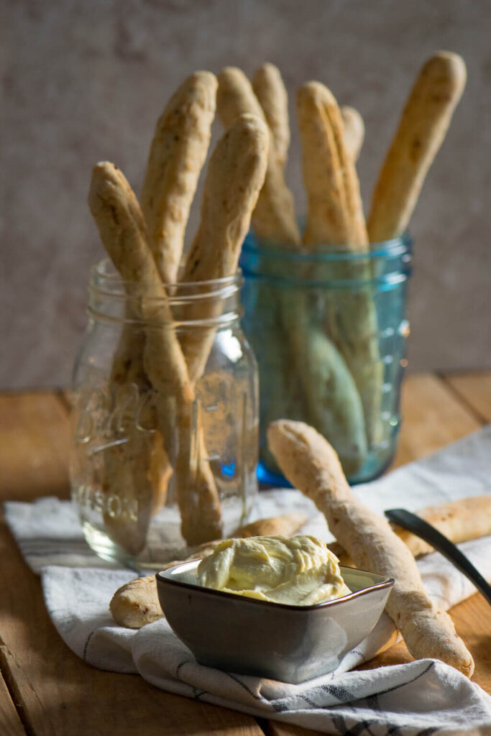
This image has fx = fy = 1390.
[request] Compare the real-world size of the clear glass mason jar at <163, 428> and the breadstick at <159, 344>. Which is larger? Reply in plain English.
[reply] When sizing up the clear glass mason jar at <163, 428> and the breadstick at <159, 344>, the larger one is the breadstick.
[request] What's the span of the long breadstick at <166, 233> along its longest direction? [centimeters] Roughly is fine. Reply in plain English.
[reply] In the real world, the longest dimension of the long breadstick at <166, 233> is about 21 centimetres.
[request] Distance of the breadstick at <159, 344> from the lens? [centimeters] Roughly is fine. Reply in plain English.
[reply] Looking through the camera, the breadstick at <159, 344> is about 60 centimetres away.
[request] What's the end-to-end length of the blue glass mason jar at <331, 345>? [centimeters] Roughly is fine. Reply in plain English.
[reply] The estimate for the length of the blue glass mason jar at <331, 345> is 12 centimetres.
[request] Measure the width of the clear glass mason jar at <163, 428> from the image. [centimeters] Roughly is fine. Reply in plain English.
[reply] The clear glass mason jar at <163, 428> measures 8 centimetres across.
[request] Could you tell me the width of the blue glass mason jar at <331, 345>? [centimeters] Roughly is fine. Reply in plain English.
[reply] To fit around the blue glass mason jar at <331, 345>, the fingers should spread 8 centimetres.
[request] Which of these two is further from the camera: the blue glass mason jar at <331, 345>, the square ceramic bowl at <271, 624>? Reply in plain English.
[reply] Of the blue glass mason jar at <331, 345> and the square ceramic bowl at <271, 624>, the one sitting further away is the blue glass mason jar.
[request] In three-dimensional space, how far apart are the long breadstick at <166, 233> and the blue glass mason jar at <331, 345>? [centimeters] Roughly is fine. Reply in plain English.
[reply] The vector from the long breadstick at <166, 233> to the blue glass mason jar at <331, 345> has a length of 13 centimetres.
